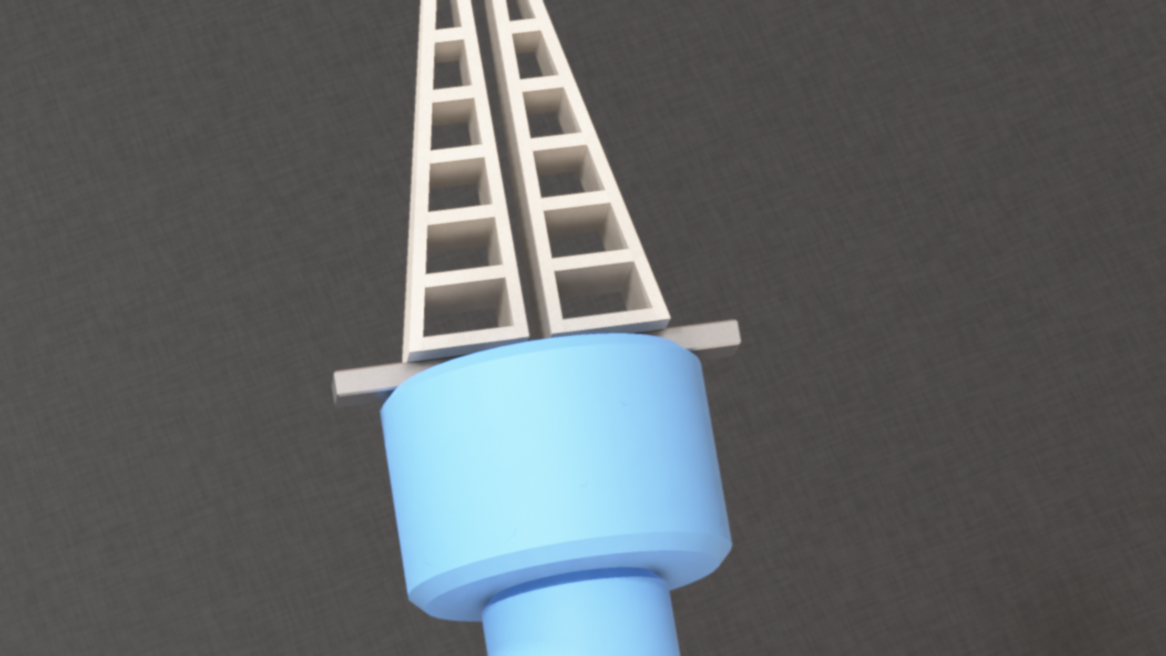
The camera sees the spot at pixel (553, 70) at a depth of ninety centimetres.
Measured point to point, the spot at pixel (553, 70) and the spot at pixel (731, 55) are ninety-eight centimetres apart.
The spot at pixel (768, 280) has a depth from the camera of one hundred eighty-two centimetres.
The range from the camera to the spot at pixel (547, 270) is eighty-seven centimetres.
